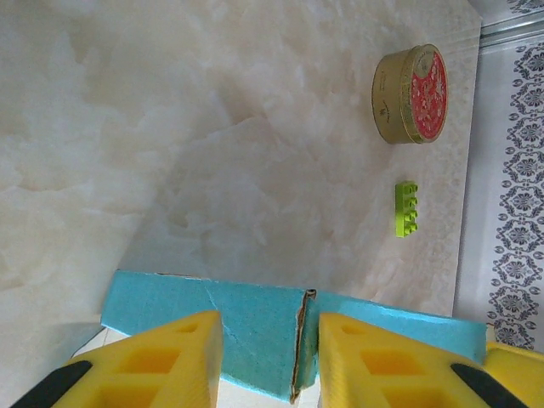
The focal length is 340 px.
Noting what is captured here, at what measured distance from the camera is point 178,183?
0.655 feet

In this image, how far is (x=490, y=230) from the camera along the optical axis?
1.988ft

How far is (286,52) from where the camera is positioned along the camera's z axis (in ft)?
0.822

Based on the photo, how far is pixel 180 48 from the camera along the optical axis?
0.193 metres

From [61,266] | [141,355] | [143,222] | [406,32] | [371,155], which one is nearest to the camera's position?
[141,355]

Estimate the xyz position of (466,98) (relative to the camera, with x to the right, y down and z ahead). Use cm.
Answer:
(32.2, -17.5, 53.3)

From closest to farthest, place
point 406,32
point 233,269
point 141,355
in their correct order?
point 141,355 < point 233,269 < point 406,32

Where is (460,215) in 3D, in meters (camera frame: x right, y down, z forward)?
(0.329, 0.015, 0.564)

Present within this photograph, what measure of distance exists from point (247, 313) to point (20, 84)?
139 mm

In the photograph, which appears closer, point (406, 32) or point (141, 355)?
point (141, 355)

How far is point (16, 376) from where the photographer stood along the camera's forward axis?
152mm

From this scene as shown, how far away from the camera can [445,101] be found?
14.65 inches

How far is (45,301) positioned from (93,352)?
0.375 feet

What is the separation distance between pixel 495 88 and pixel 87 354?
752 mm

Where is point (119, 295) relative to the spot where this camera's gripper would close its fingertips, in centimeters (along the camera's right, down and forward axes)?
(-7.4, 1.0, 7.2)

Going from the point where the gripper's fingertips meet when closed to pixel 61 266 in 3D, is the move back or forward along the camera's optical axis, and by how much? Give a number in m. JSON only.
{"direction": "forward", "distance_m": 0.067}

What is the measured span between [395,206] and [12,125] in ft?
1.201

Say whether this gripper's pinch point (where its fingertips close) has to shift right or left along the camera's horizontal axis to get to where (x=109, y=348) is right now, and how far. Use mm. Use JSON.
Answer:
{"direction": "left", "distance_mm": 33}

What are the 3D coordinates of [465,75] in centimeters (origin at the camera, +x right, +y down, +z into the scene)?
(31.3, -20.7, 52.1)

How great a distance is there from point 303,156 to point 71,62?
172 millimetres

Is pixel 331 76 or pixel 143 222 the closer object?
pixel 143 222

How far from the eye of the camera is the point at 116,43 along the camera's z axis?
0.169 m

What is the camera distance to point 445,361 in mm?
64

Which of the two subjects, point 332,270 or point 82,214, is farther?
point 332,270

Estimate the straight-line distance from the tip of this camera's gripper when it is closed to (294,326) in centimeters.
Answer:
0.9

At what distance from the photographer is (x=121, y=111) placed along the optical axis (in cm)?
17.4

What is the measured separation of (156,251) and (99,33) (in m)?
0.117
